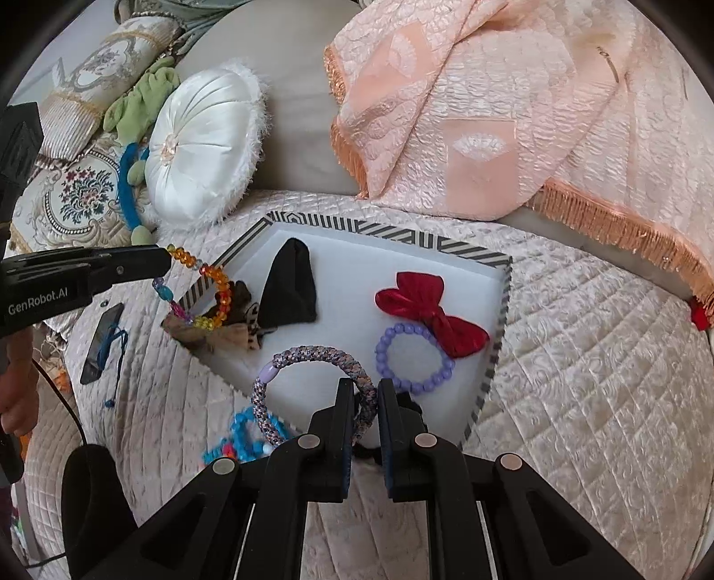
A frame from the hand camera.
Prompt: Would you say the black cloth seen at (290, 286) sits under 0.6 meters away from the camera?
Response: Yes

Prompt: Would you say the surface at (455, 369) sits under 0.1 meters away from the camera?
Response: No

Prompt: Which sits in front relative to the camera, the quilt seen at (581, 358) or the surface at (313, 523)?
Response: surface at (313, 523)

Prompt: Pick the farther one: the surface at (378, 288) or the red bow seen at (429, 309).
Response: surface at (378, 288)

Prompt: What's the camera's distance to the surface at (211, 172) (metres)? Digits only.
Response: 0.412

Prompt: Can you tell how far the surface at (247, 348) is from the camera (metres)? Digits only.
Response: 0.241

